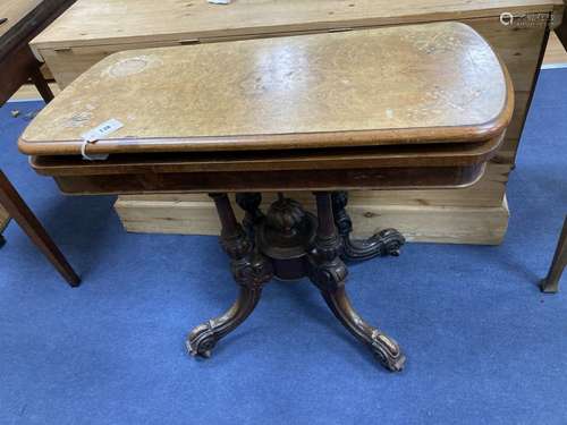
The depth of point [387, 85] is 1.206m.
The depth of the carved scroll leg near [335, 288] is 1.553m.
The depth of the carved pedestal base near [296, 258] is 1.597m.
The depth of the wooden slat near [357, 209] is 1.833m.
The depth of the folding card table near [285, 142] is 1.136m.
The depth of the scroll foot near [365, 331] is 1.581m.
